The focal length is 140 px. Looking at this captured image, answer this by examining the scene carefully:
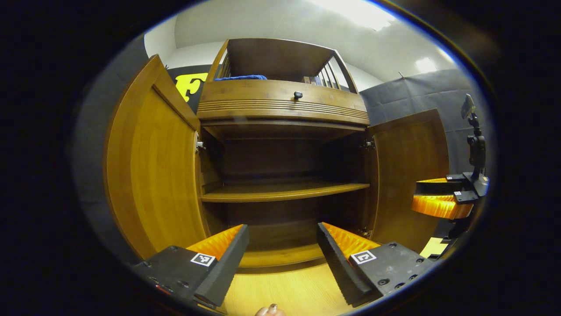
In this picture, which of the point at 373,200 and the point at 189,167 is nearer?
the point at 189,167

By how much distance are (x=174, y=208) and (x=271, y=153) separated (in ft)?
1.922

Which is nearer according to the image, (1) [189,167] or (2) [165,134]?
(2) [165,134]

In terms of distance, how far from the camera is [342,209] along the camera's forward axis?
2.007 ft

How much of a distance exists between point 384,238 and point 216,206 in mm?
645

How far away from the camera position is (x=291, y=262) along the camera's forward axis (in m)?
0.369

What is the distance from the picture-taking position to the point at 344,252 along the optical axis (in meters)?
0.076

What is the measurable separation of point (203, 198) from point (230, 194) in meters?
0.086

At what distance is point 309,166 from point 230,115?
54.1cm

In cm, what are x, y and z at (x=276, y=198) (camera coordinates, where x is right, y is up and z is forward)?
(-0.8, -11.3, 34.6)

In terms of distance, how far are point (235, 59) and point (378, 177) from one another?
0.952m

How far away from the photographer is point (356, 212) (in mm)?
498

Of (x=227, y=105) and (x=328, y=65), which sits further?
(x=328, y=65)

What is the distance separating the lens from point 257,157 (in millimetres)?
709

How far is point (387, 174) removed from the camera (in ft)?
1.172

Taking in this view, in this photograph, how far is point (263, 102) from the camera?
0.362m

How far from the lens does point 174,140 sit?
183 mm

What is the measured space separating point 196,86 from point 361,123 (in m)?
1.011

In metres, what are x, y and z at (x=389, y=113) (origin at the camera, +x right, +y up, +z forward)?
(1.075, 0.517, 0.989)

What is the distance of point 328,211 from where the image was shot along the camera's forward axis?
72.8 centimetres

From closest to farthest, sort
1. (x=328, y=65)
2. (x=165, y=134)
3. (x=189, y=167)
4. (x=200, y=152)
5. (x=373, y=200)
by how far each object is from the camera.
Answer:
1. (x=165, y=134)
2. (x=189, y=167)
3. (x=200, y=152)
4. (x=373, y=200)
5. (x=328, y=65)

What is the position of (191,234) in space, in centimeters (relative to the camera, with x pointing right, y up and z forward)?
(-17.4, -16.8, 19.9)

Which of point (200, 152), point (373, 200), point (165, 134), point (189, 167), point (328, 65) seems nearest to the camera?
point (165, 134)
